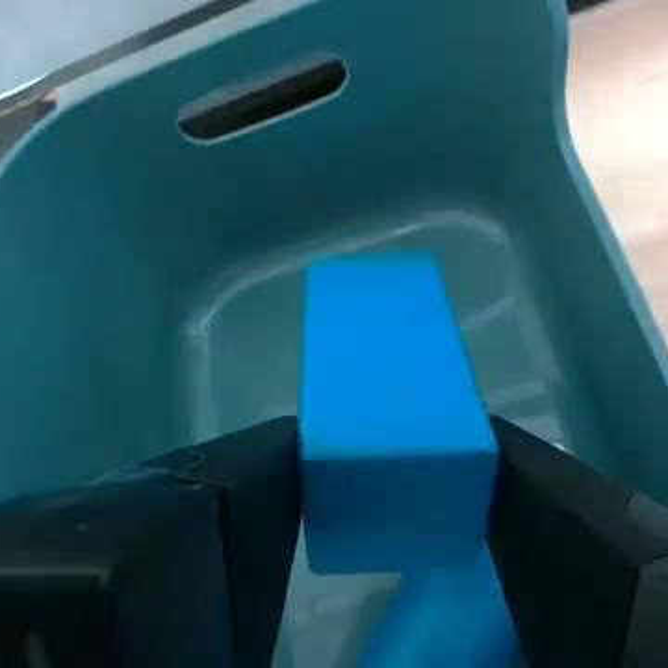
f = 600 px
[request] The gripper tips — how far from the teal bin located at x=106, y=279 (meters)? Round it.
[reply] 0.11 meters
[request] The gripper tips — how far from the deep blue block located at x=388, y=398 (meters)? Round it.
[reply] 0.02 meters
